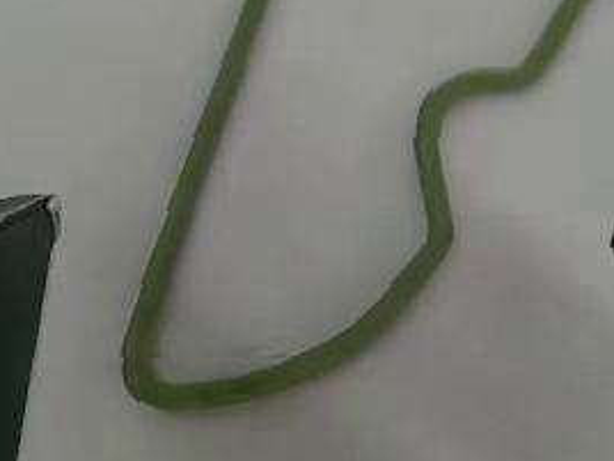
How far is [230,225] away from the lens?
15.9 cm

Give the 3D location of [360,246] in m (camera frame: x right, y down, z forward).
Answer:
(0.009, 0.003, 0.162)

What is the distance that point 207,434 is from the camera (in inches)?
5.71

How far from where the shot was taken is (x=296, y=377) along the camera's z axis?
15.2cm

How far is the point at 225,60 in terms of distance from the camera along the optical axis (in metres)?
0.17

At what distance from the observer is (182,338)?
5.91 inches

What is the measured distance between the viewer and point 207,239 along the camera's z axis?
0.16m

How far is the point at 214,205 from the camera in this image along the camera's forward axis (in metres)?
0.16

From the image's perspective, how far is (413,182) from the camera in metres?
0.17

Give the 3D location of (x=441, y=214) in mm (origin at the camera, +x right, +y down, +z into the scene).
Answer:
(25, -3, 168)

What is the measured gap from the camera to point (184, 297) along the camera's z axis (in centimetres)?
15.3
